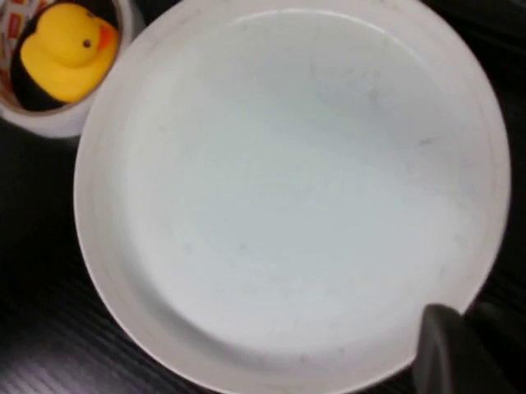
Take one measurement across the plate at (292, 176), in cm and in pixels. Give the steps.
Physical size ~ 20.6 cm
Edge pixels: (75, 197), (508, 197)
Size in the image = 508 - 75 = 433 px
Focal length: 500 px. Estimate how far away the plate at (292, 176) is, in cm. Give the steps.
Distance = focal length * physical size / size in the image = 500 * 20.6 / 433 = 23.8 cm
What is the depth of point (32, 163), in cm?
27.6
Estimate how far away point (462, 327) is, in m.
0.102
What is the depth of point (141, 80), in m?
0.256
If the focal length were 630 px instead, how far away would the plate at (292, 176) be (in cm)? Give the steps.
Distance = focal length * physical size / size in the image = 630 * 20.6 / 433 = 30.0 cm
